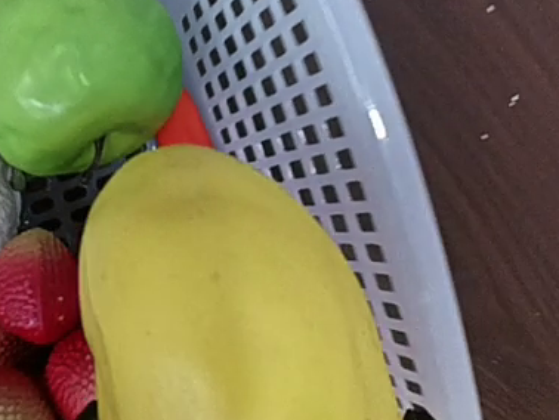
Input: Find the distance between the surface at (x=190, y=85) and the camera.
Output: 21.9 cm
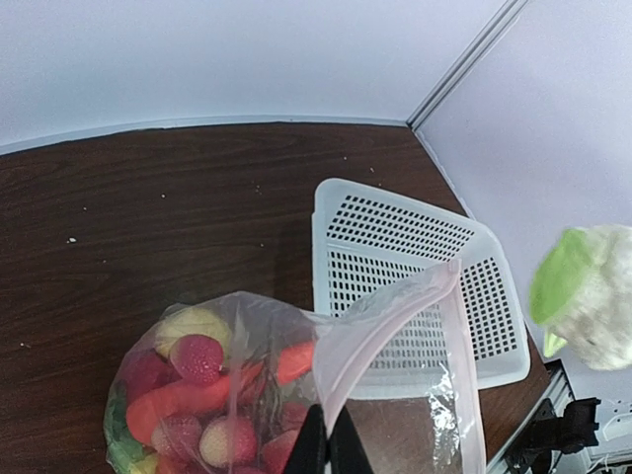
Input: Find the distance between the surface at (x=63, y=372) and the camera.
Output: 26.1 cm
